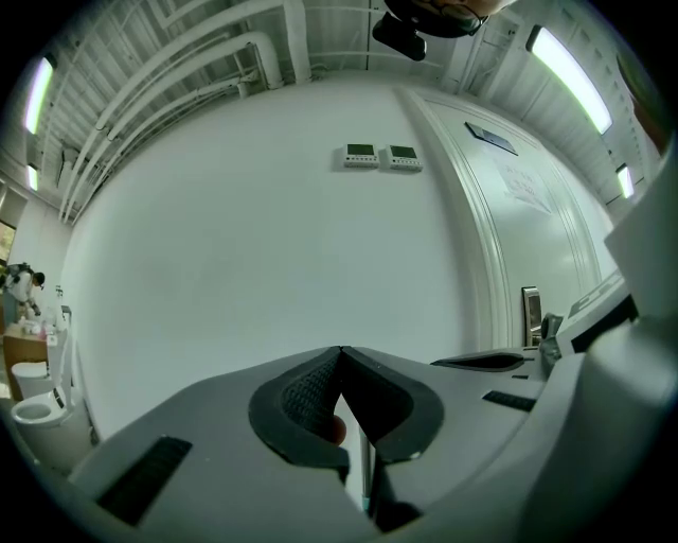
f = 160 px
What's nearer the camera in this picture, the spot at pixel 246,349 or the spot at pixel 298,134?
the spot at pixel 246,349
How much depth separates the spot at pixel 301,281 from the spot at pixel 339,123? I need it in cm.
approx. 12.6 cm
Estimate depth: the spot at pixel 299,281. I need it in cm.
approx. 27.6 cm
